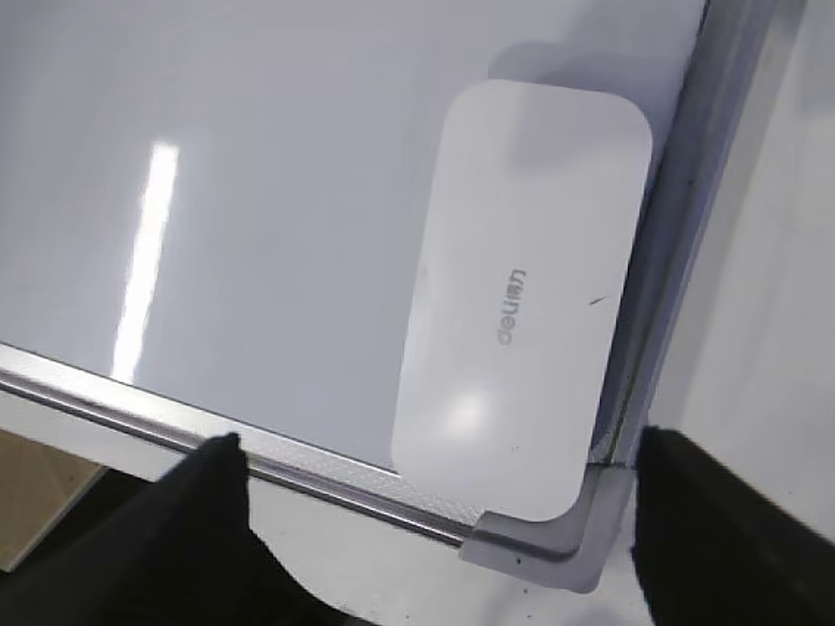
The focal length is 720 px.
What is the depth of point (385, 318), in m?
0.265
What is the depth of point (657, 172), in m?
0.237
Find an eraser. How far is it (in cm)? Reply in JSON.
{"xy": [522, 301], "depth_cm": 22.1}
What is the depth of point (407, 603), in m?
0.281
